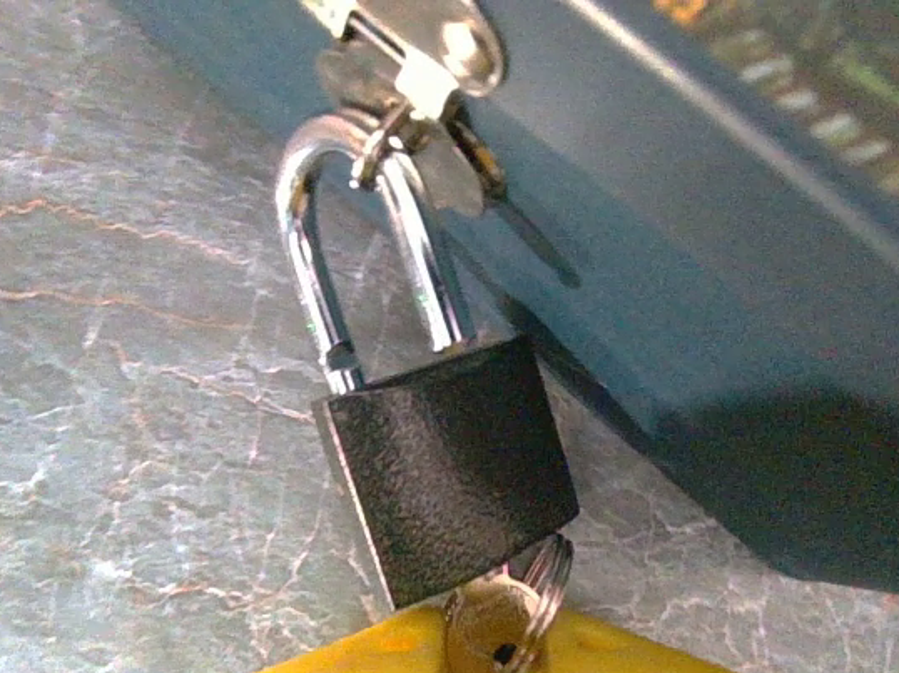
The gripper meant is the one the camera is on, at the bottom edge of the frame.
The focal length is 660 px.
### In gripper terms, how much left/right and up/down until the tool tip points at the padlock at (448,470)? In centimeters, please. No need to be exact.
Left: 1cm, up: 3cm.

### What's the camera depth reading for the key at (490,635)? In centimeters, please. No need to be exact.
9cm.

